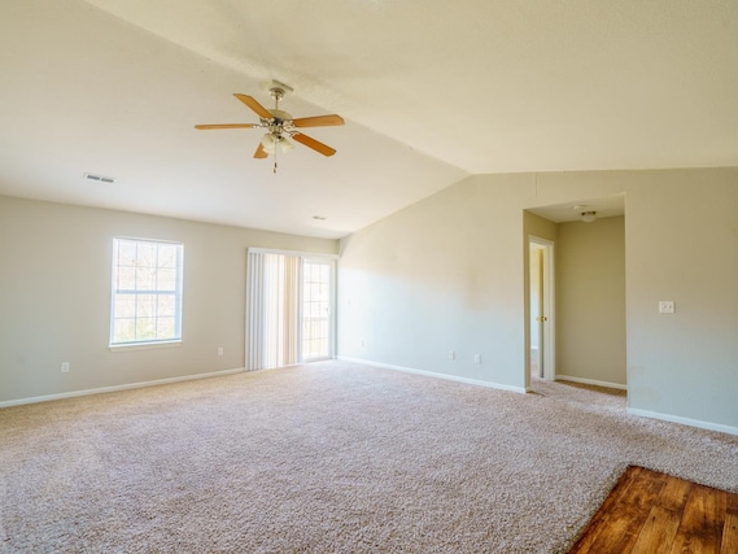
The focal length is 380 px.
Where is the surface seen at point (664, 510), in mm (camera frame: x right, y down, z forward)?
(1824, 1440, 2346)

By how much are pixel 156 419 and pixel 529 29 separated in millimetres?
4541

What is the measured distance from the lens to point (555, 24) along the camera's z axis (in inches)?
76.9

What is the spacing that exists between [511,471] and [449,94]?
2.86 metres

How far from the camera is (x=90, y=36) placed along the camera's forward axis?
2390mm

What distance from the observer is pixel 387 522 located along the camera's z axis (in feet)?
7.18

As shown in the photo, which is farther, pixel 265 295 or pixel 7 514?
pixel 265 295

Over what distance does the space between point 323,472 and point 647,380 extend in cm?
358

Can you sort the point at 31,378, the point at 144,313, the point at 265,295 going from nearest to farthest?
the point at 31,378 → the point at 144,313 → the point at 265,295

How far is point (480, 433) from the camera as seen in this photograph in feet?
11.7

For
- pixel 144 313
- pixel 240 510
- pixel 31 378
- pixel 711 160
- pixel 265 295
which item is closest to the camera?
pixel 240 510

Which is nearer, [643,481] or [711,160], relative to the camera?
[643,481]

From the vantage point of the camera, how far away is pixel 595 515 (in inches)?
89.6

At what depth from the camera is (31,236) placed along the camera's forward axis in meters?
4.53

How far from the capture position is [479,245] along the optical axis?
5.49 metres

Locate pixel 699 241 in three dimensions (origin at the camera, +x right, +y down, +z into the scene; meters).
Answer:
(3.32, -0.35, 3.81)

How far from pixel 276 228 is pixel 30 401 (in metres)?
3.95

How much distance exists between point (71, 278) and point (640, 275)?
22.0 feet

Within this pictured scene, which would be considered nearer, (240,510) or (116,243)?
(240,510)

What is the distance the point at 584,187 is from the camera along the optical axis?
4.57m

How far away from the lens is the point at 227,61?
8.96 feet

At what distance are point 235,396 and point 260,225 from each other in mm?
2848

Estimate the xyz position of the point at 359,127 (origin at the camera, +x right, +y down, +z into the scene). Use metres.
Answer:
(-0.09, -1.49, 3.81)
